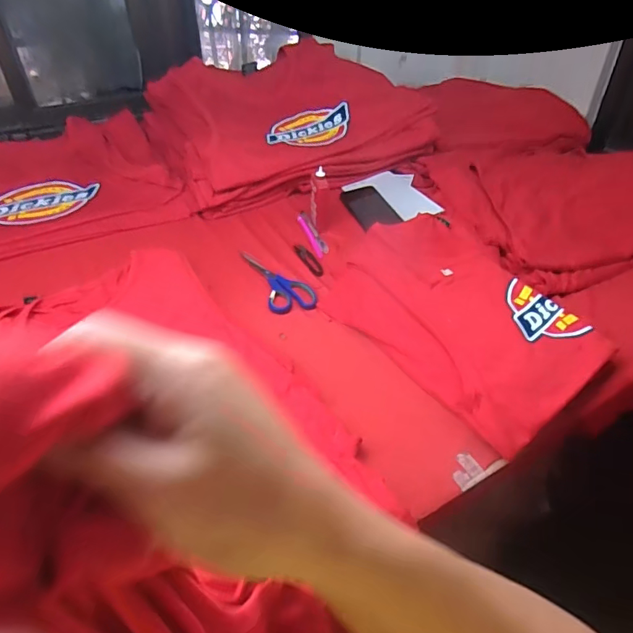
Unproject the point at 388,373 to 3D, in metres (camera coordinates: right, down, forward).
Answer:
(0.101, 0.079, 0.661)

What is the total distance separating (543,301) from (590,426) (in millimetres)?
191

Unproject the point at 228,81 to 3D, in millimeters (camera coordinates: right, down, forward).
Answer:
(-197, -526, 1056)

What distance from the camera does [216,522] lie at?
0.15 meters

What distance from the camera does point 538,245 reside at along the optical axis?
86.7 centimetres

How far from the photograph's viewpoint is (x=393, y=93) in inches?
44.36

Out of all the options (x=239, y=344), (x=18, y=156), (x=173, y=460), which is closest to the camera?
(x=173, y=460)

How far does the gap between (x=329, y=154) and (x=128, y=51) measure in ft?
2.94

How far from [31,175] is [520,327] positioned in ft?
3.31

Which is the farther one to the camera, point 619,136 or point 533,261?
point 619,136

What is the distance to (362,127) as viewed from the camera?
1081 millimetres

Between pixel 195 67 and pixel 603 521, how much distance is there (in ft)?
4.12

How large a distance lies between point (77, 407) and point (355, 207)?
93.0 centimetres

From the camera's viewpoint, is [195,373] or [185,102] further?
[185,102]

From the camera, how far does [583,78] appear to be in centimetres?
121.4

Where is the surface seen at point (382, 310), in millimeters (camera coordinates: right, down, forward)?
(101, -9, 717)

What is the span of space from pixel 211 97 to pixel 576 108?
951mm

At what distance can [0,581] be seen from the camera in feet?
0.46

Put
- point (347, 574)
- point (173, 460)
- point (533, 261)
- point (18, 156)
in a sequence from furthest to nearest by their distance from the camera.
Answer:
point (18, 156), point (533, 261), point (347, 574), point (173, 460)

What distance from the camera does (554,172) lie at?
104.4 centimetres

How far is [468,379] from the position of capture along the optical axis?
60.1 centimetres

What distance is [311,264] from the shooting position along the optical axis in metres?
0.84

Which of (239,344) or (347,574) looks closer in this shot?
(347,574)
